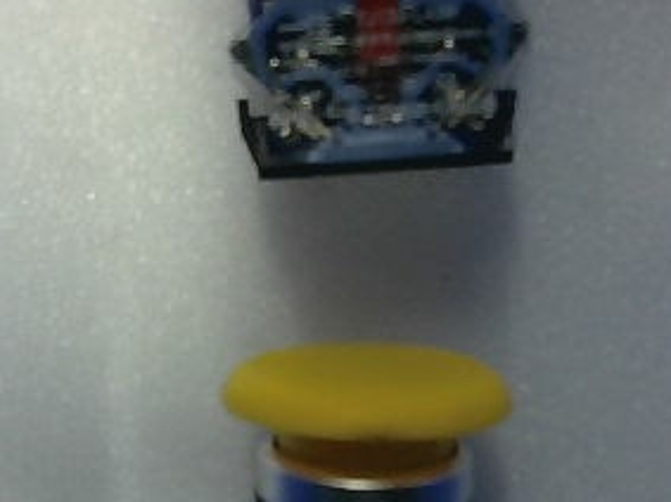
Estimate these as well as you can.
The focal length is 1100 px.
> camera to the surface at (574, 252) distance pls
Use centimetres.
It's roughly 17.0 centimetres from the lens.
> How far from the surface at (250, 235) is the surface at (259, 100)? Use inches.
They're about 1.3 inches apart.
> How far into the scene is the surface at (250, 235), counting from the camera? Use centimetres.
Looks like 16.8 centimetres.
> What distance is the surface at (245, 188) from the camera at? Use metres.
0.167 metres from the camera.
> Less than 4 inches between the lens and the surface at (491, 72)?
no
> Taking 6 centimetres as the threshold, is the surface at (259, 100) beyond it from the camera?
yes
